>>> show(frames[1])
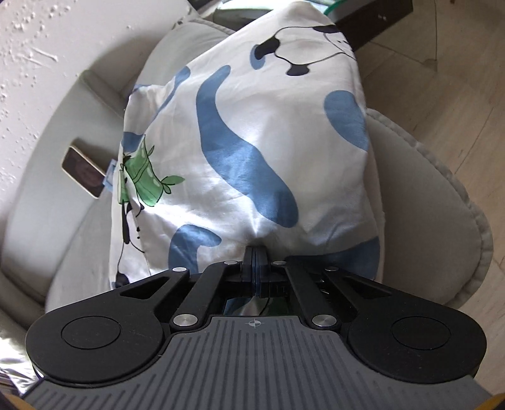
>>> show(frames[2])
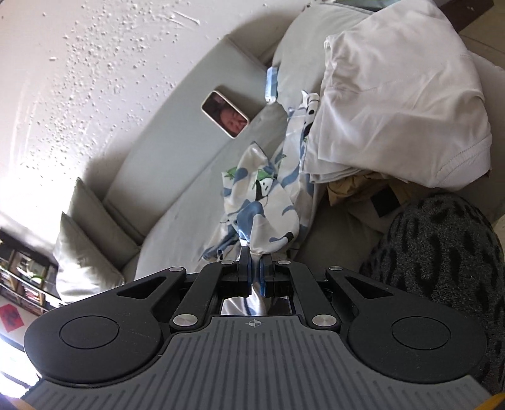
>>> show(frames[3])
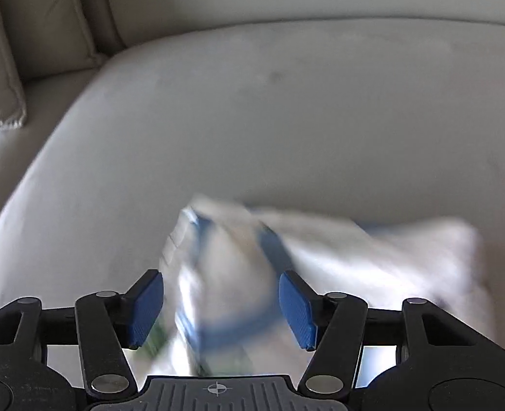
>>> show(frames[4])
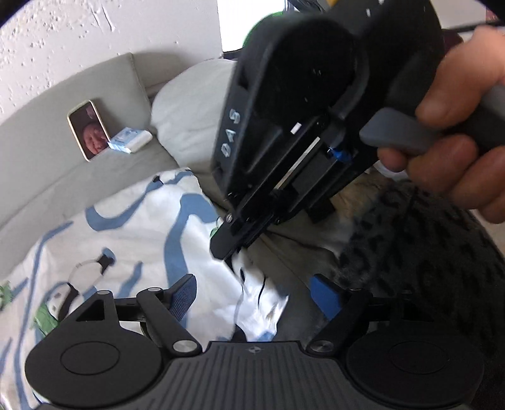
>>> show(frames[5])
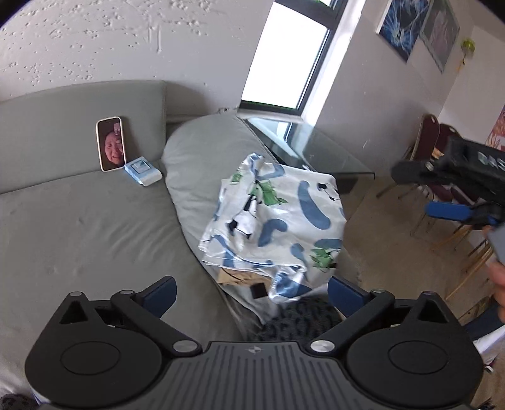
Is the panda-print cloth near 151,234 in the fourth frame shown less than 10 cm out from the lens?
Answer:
No
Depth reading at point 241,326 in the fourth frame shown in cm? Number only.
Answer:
16.9
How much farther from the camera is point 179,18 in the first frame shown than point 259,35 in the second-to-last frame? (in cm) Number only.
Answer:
46.1
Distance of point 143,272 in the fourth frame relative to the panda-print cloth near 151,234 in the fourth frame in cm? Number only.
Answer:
5.3
